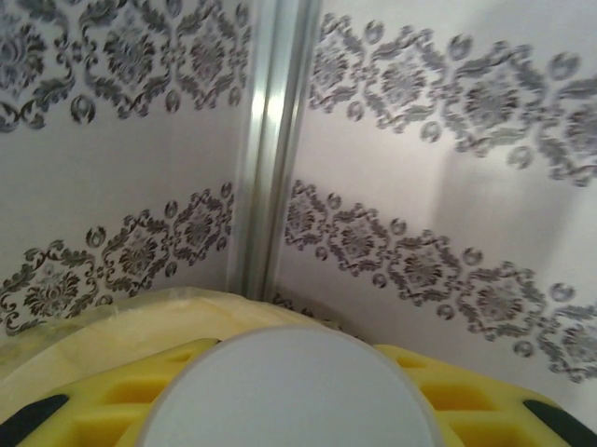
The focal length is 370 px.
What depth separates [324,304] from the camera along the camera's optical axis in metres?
0.372

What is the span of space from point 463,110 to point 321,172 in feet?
0.400

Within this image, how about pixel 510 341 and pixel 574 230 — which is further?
pixel 510 341

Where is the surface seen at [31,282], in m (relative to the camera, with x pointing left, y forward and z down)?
(0.149, 0.207, 0.032)

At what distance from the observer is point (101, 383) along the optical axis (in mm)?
68

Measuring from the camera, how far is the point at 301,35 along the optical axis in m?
0.273

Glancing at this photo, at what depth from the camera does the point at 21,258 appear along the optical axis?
197 mm

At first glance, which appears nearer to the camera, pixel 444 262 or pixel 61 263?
pixel 61 263

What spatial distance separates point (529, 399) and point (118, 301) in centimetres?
26.4

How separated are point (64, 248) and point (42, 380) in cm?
8.5

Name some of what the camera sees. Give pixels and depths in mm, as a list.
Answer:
- metal corner post [270, 141]: 311 mm

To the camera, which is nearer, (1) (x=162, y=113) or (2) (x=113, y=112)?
(2) (x=113, y=112)

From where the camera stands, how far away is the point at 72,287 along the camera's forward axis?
0.758ft

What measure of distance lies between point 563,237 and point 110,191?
294 millimetres

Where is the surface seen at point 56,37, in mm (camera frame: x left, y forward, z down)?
(110, 169, -88)

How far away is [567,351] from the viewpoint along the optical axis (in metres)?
0.261

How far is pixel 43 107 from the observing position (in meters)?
0.176

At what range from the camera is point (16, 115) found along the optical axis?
6.64 inches
